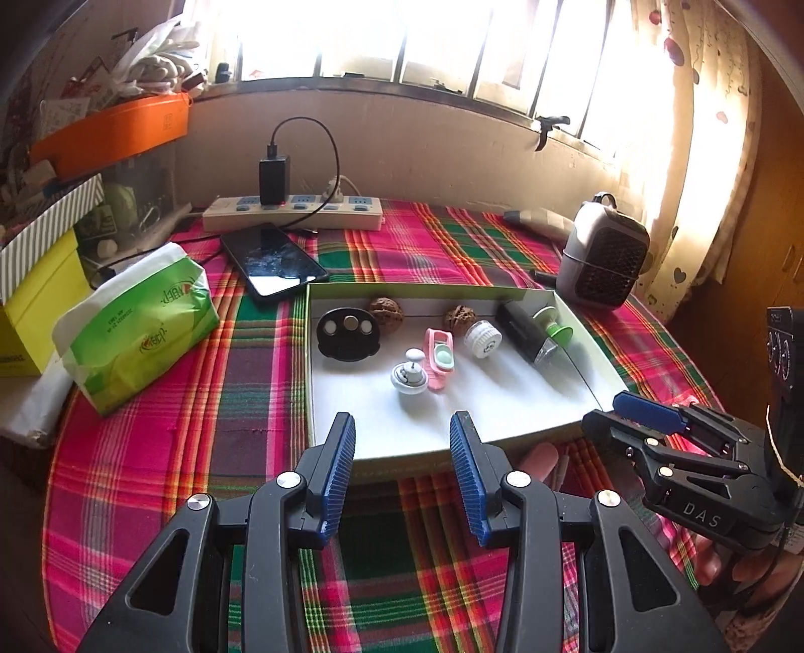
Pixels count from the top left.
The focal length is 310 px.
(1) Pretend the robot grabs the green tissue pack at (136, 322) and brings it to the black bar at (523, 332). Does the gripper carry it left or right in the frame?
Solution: right
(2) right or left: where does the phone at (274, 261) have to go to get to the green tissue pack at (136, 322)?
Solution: left
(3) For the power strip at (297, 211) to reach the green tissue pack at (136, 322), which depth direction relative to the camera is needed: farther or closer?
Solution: closer
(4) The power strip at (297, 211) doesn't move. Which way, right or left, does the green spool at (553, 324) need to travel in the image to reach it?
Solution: left
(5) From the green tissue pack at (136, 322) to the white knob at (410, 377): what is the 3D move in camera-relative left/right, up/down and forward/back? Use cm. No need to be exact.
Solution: 20 cm right, then 4 cm down, then 4 cm forward
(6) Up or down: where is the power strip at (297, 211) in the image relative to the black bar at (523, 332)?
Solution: up
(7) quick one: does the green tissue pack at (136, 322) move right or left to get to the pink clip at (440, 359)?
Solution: right
